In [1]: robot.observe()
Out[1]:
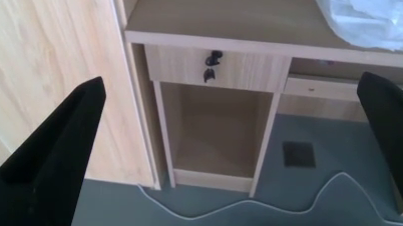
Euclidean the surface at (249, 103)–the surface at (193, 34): 63.2 cm
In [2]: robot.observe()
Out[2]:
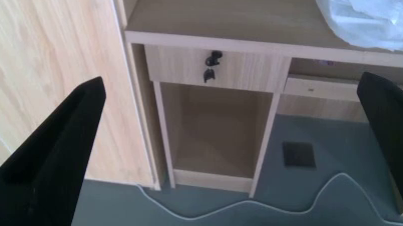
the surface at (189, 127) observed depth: 114.5 cm
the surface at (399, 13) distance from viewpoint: 53.3 cm
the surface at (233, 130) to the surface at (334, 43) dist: 58.8 cm
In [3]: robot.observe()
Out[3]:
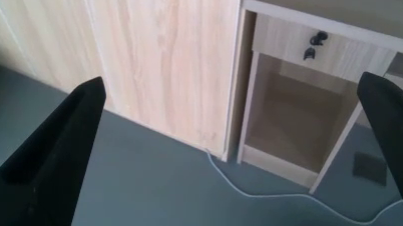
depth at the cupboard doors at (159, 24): 82.7 cm
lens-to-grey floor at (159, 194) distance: 112.0 cm
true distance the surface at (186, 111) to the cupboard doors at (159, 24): 31.1 cm
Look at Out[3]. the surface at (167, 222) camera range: 106.7 cm
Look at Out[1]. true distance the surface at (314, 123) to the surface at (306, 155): 14.9 cm
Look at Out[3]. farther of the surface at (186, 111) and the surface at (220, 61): the surface at (186, 111)
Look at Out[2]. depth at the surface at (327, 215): 110.0 cm
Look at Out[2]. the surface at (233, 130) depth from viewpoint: 114.4 cm
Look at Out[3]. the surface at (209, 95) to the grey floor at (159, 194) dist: 40.3 cm
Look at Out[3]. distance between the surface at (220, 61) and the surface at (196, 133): 33.7 cm
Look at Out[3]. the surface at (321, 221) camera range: 108.6 cm
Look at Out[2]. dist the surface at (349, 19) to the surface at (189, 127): 68.6 cm
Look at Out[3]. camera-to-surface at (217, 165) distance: 119.1 cm
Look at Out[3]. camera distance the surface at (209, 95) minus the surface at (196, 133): -15.5 cm
